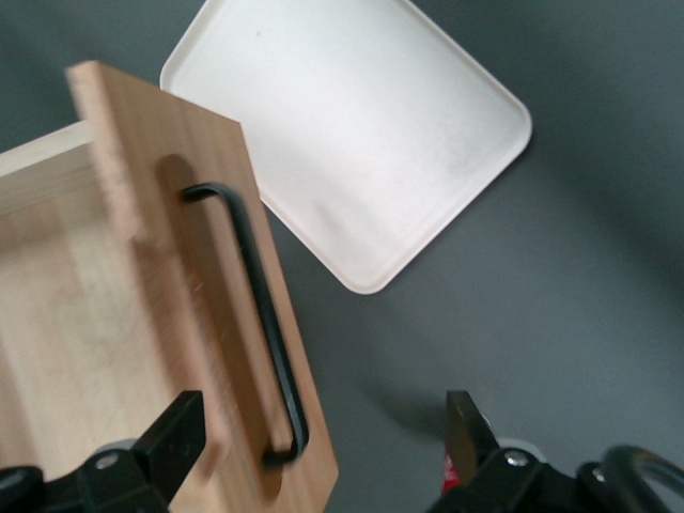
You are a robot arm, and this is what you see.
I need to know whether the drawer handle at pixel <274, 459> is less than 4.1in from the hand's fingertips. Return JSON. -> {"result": true}
